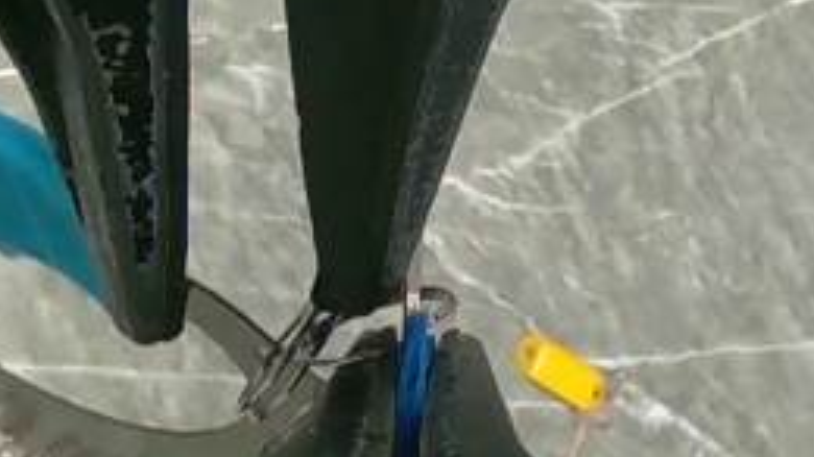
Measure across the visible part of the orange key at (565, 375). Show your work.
True size ≈ 5.0 cm
Endpoints: (517, 346), (604, 400)
Size in the image = √((604 - 517)² + (400 - 346)²) = 102 px
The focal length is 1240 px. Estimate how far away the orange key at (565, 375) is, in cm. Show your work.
Depth = focal length · true size / size in the image = 1240 · 5.0 / 102 = 60.8 cm
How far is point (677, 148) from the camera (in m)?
0.669
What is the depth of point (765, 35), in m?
0.729
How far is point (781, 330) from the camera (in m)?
0.662
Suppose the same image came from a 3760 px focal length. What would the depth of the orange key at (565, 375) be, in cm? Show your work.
Depth = focal length · true size / size in the image = 3760 · 5.0 / 102 = 184.3 cm
